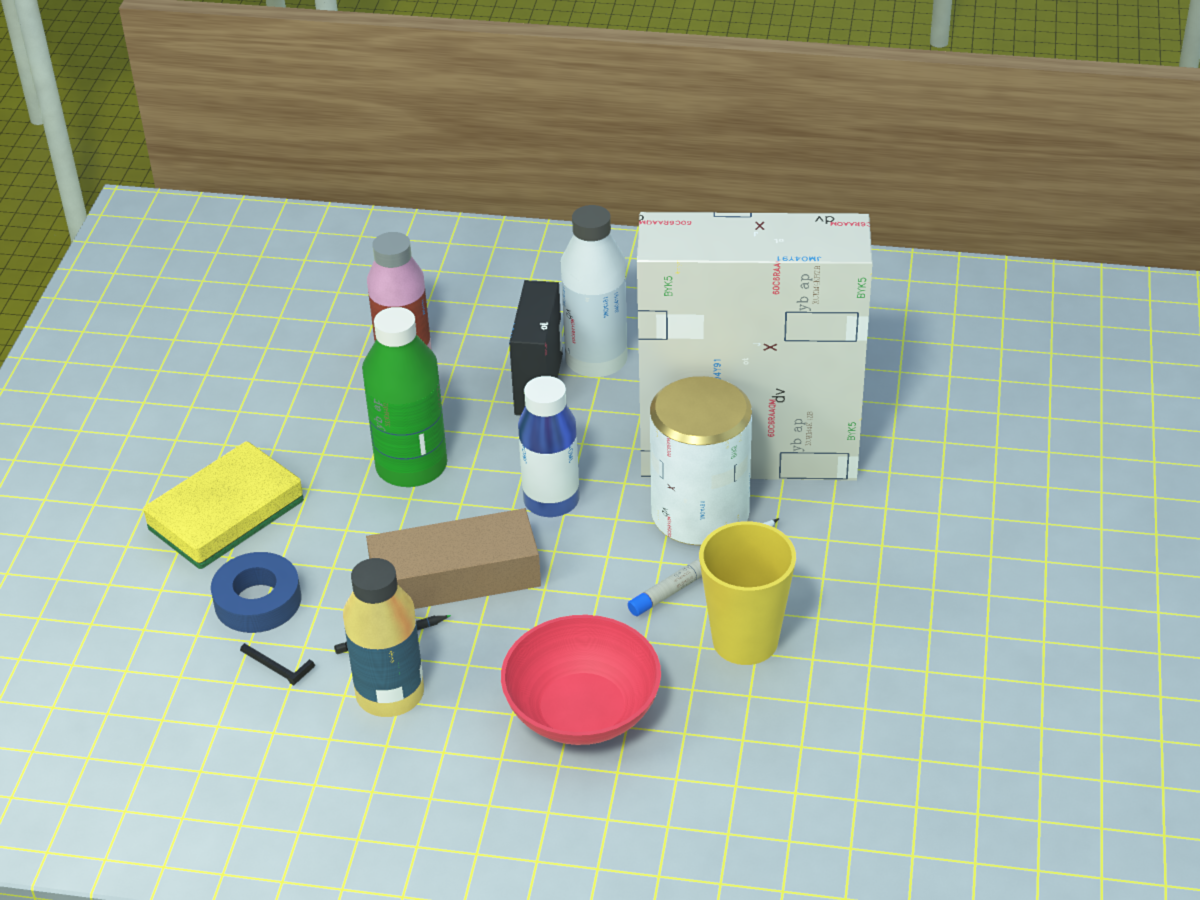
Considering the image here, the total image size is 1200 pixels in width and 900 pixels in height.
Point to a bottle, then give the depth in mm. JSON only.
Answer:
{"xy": [404, 402], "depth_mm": 1620}

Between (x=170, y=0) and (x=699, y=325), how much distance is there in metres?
0.725

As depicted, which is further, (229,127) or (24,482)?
(229,127)

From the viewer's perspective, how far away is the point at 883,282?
1849mm

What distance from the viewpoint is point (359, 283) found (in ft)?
6.129

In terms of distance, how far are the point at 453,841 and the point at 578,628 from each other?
18.4 centimetres

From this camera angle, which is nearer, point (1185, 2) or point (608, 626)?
point (608, 626)

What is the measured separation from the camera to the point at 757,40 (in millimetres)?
1939

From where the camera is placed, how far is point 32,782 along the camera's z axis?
1.474 metres

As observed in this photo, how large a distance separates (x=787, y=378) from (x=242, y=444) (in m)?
0.426

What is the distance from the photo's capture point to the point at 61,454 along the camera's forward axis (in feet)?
5.634

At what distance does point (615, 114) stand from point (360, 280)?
0.302 meters

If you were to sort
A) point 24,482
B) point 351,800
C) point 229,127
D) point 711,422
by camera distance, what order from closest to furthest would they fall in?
point 351,800
point 711,422
point 24,482
point 229,127

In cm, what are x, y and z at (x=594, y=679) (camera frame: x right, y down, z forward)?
(-0.4, 16.1, 152.3)

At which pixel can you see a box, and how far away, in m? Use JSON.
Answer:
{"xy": [535, 337], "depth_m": 1.687}

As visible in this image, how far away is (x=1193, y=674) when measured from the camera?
1.517m

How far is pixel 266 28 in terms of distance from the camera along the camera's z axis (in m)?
1.998

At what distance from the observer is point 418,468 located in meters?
1.667

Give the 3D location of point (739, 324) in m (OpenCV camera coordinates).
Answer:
(0.101, -0.091, 1.570)
